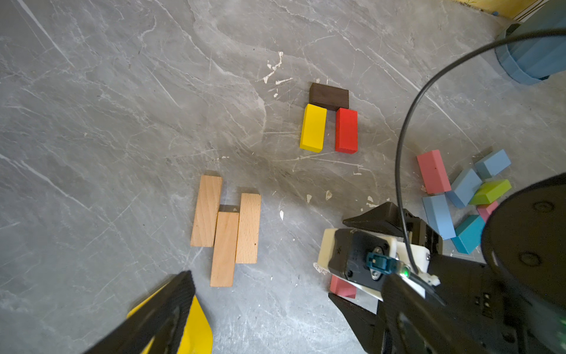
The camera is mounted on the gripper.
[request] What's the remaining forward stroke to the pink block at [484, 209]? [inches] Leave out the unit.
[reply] 7.6
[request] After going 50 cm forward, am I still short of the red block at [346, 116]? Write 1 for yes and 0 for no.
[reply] 0
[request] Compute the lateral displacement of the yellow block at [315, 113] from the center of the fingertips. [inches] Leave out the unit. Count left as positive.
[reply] -1.8
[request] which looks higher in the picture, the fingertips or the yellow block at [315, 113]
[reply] the yellow block at [315, 113]
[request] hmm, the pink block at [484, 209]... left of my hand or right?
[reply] right
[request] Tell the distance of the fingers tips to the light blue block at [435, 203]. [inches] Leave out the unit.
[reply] 12.0
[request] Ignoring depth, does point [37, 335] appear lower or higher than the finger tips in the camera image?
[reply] lower
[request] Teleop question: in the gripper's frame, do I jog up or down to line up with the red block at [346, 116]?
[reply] up
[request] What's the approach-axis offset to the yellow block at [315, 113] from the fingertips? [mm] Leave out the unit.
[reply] 226
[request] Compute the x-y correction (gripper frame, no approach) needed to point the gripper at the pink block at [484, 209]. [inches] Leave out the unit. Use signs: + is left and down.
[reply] -12.5, 4.1
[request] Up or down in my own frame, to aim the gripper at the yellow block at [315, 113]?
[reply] up
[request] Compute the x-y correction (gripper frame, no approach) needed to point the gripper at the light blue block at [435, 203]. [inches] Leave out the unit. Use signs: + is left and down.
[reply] -8.9, 3.4
